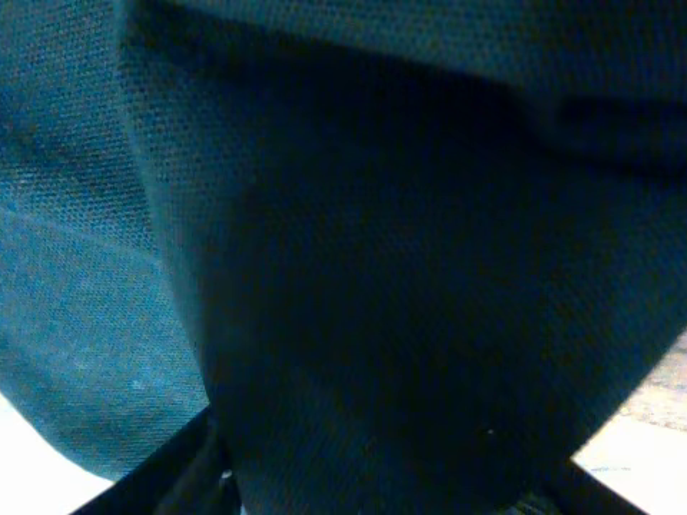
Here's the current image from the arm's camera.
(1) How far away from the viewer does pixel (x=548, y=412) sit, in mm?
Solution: Pixel (x=548, y=412) lies at roughly 64 millimetres from the camera.
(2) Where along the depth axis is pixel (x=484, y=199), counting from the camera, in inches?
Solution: In camera coordinates, pixel (x=484, y=199) has a depth of 2.6 inches.
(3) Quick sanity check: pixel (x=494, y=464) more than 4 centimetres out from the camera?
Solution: yes
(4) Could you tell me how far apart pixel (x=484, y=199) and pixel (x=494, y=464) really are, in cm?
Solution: The Euclidean distance from pixel (x=484, y=199) to pixel (x=494, y=464) measures 3.8 centimetres.
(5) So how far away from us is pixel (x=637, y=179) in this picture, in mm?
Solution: The estimated depth of pixel (x=637, y=179) from the camera is 66 millimetres.
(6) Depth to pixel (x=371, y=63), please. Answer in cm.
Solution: From the lens, pixel (x=371, y=63) is about 6.5 centimetres away.
